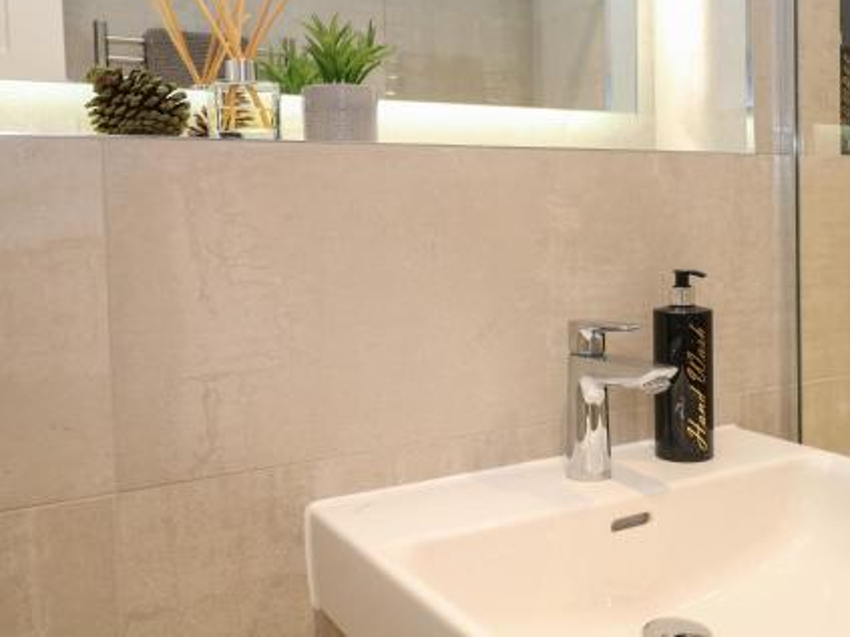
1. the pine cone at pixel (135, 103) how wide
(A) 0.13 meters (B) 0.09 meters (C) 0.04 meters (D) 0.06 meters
(D)
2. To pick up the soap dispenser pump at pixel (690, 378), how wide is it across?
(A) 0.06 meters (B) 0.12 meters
(A)
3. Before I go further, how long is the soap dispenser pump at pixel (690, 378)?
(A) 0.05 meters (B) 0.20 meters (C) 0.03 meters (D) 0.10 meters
(B)
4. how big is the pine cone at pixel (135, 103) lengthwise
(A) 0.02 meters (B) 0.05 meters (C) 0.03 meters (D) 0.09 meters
(D)
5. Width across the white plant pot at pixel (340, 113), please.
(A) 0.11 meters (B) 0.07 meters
(B)
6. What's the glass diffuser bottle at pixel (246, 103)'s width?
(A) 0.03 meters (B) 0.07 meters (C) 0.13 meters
(B)
